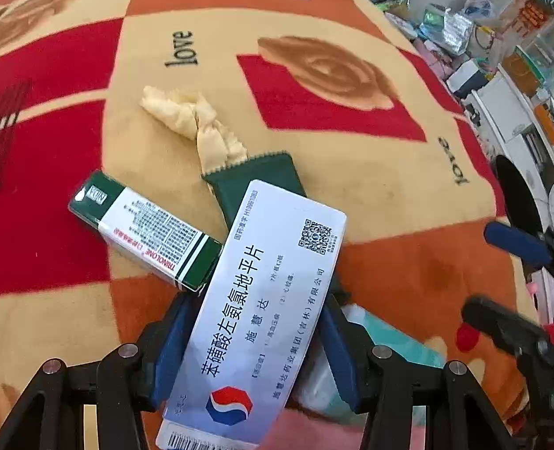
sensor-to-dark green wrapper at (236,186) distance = 135 mm
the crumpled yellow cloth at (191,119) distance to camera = 135 mm
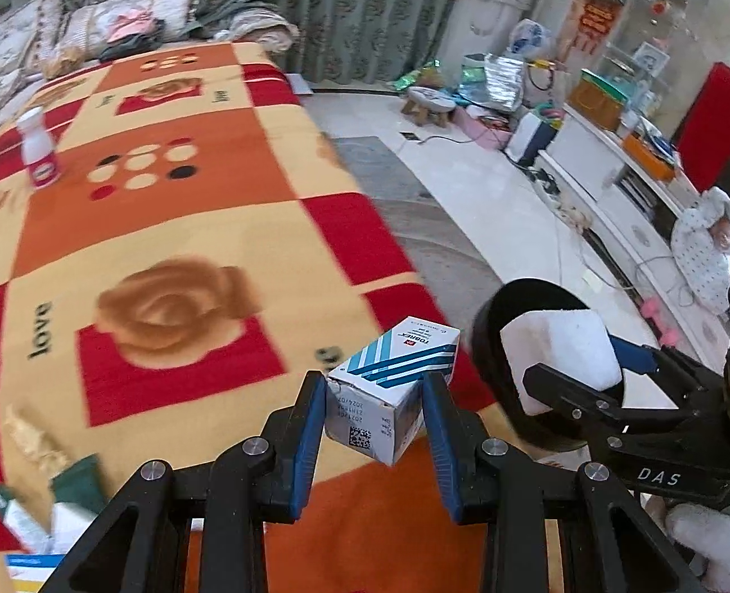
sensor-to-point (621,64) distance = 1122 mm
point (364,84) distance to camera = 1974 mm
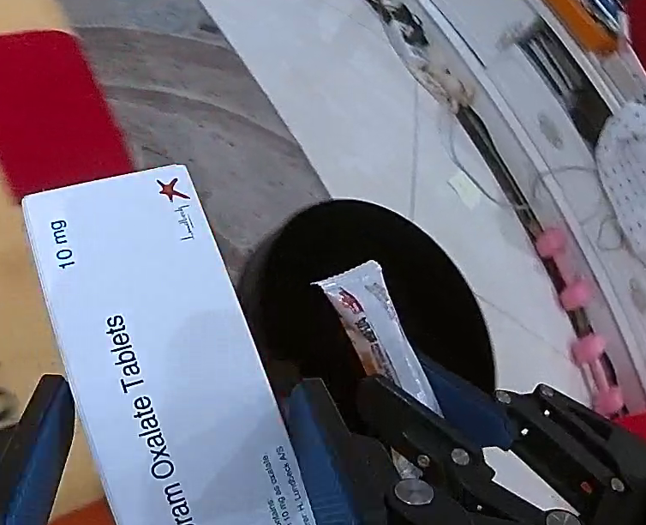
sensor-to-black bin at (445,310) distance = 401 mm
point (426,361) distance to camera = 200 mm
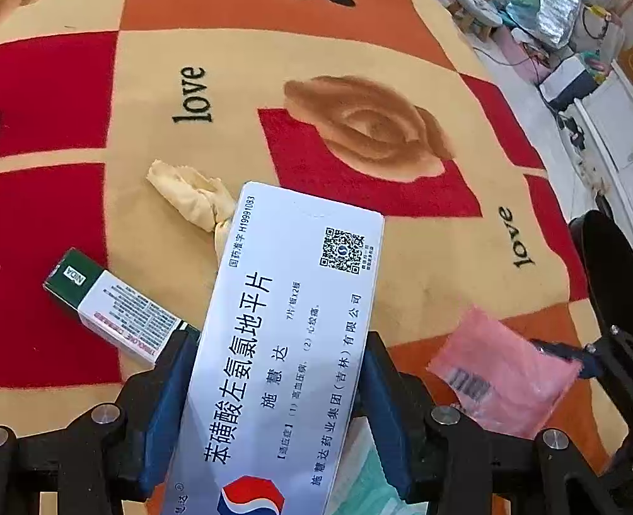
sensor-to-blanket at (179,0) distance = 272 mm
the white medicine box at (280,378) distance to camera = 100 mm
